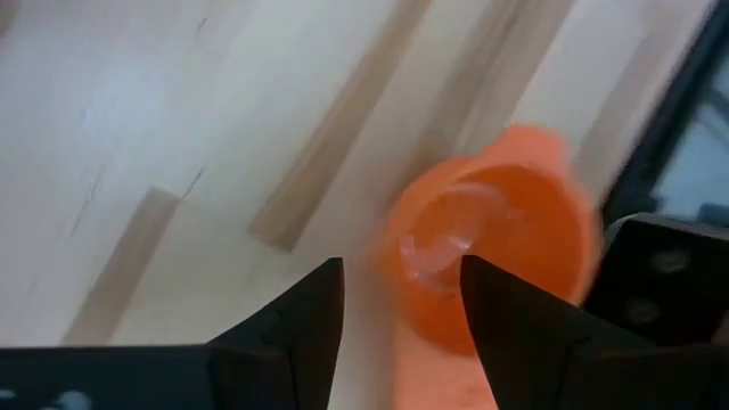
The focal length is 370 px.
Prompt: the orange measuring cup less than 1.6 cm from the end effector fingertips
(Y/N)
Response: N

